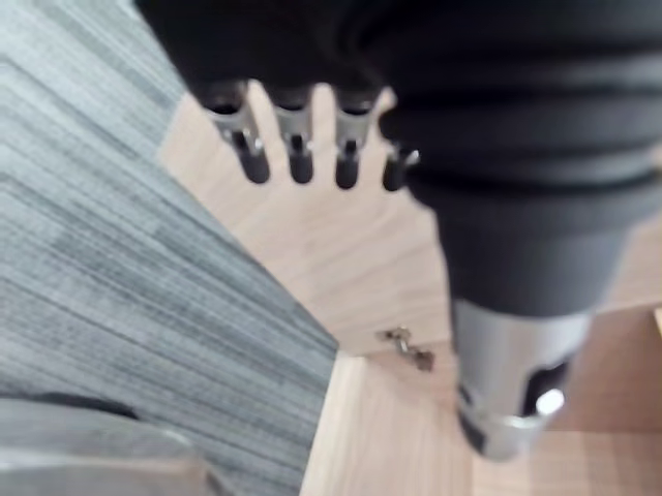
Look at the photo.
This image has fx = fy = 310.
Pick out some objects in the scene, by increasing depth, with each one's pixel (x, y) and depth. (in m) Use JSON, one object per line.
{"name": "light wooden cabinet", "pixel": [365, 260], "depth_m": 0.385}
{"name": "metal hinge", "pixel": [423, 361], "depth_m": 0.477}

